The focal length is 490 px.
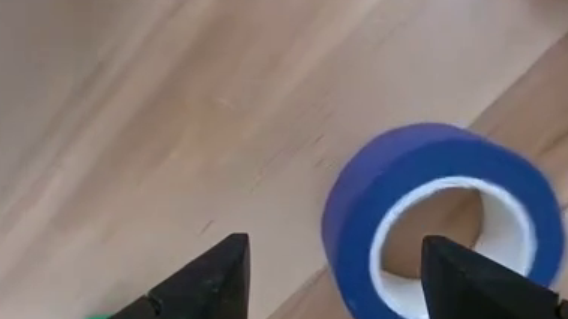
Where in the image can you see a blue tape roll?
[439,231]

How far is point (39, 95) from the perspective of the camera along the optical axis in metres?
0.134

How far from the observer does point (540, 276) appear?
0.417 feet

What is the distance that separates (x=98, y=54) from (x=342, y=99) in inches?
2.67

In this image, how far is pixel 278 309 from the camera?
154 mm

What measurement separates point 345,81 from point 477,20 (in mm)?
40

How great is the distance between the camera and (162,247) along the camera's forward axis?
0.147 m

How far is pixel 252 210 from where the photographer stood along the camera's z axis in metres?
0.145

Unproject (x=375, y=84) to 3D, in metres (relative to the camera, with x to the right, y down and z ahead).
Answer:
(0.026, -0.021, 0.139)

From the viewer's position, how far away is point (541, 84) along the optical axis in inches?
5.56

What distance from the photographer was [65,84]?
134 millimetres

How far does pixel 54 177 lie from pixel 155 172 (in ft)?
0.093

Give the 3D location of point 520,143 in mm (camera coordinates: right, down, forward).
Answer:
(72, -5, 145)

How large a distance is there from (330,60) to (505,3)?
51mm

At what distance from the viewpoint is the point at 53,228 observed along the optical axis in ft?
0.469
